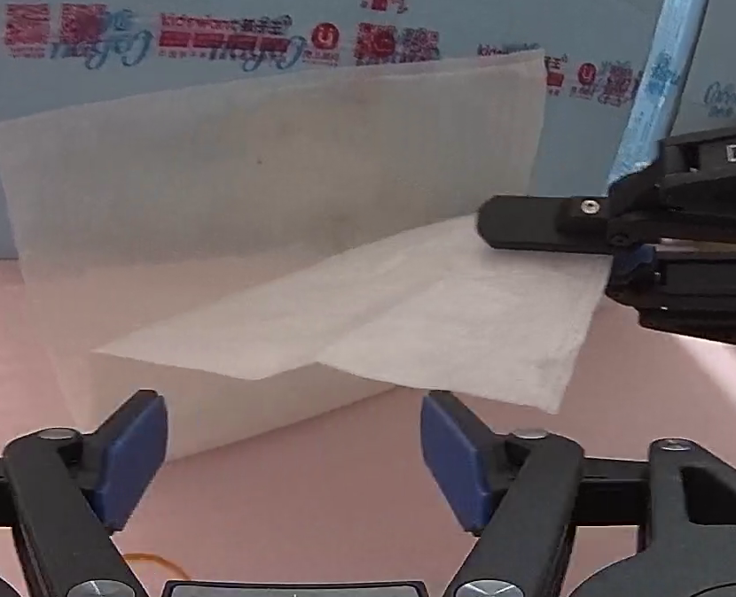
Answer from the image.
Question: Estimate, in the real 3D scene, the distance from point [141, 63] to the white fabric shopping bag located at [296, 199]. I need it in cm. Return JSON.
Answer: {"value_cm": 13.4}

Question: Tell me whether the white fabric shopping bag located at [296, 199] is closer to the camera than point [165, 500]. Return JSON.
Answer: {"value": false}

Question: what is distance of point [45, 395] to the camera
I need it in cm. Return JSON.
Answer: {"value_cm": 29.1}

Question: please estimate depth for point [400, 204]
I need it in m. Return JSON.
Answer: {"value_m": 0.452}

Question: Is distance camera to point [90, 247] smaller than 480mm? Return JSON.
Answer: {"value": true}

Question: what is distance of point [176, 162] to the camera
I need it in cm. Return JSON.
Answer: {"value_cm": 37.4}

